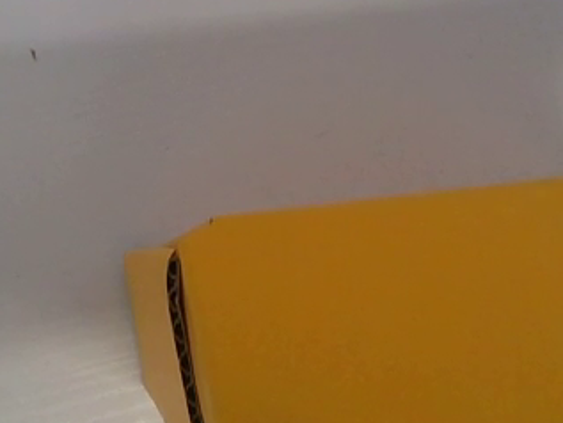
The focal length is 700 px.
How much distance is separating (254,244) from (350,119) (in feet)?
0.436

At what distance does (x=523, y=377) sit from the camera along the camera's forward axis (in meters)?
0.088

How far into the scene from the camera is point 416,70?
0.733 ft

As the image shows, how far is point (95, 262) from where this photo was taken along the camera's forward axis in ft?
0.615

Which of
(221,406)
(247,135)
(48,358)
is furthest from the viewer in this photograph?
(247,135)

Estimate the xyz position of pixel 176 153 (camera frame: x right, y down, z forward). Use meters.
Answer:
(-0.030, -0.016, 0.198)

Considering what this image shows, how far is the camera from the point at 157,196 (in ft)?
0.640

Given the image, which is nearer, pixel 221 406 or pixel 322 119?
pixel 221 406

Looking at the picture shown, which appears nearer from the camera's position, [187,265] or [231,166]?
[187,265]

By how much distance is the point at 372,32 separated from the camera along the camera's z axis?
0.221 metres

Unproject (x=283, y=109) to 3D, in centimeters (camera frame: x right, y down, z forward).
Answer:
(0.0, -3.0, 20.9)

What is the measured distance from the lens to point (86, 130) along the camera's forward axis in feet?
0.630

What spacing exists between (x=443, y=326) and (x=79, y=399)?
12.4 cm

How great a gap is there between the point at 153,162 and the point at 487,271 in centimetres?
12.1

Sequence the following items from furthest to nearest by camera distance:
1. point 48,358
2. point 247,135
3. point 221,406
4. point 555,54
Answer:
point 555,54
point 247,135
point 48,358
point 221,406

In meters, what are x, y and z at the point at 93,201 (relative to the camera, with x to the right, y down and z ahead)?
(-0.052, -0.003, 0.190)

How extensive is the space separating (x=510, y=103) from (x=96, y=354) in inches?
5.89

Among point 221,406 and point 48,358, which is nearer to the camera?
point 221,406

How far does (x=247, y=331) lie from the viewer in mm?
82

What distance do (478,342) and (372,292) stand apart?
0.048ft

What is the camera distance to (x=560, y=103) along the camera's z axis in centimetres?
23.6

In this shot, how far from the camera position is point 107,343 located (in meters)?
0.185

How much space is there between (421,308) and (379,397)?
1.4cm
